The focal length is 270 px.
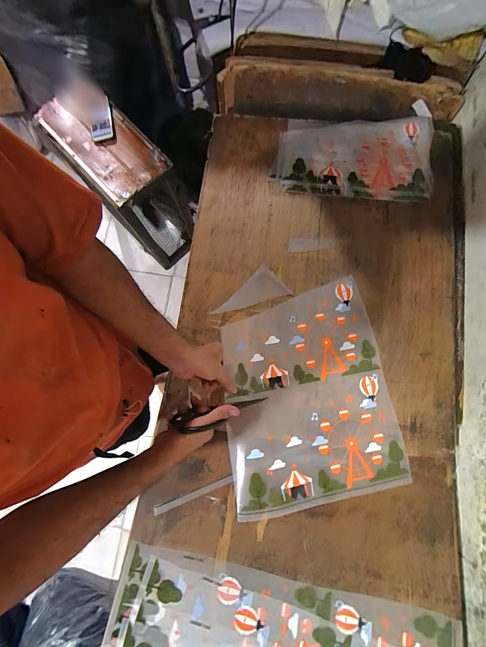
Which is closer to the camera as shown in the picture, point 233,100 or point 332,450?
point 332,450

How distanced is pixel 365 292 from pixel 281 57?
638 millimetres

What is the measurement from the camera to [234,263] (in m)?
0.624

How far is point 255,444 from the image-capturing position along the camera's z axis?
528mm

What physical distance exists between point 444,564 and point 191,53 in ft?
6.602

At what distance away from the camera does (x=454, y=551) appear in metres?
0.503

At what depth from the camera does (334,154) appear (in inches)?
26.24

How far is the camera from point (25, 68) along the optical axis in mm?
1075

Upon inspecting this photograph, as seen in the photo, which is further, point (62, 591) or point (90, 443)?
point (62, 591)

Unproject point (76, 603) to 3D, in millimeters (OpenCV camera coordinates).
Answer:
(-668, 1122, 1074)

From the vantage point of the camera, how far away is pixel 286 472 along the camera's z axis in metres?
0.521

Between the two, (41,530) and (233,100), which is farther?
(233,100)

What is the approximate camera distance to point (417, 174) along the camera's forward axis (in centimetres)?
65.2

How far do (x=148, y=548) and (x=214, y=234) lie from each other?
65.0 cm

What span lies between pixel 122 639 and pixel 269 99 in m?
1.218

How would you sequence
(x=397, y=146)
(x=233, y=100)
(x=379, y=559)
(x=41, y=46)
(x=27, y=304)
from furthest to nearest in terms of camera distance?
(x=41, y=46)
(x=233, y=100)
(x=397, y=146)
(x=379, y=559)
(x=27, y=304)

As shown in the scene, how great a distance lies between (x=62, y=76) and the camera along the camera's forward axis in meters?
1.097

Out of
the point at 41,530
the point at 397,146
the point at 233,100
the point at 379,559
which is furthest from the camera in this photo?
the point at 233,100

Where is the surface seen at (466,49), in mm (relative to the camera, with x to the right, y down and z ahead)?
(528, -649, 634)

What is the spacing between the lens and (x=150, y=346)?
426 millimetres

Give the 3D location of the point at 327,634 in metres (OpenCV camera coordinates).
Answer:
(0.145, 0.536, 0.462)

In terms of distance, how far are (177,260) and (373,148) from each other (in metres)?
1.015

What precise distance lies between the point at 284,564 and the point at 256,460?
0.183 meters
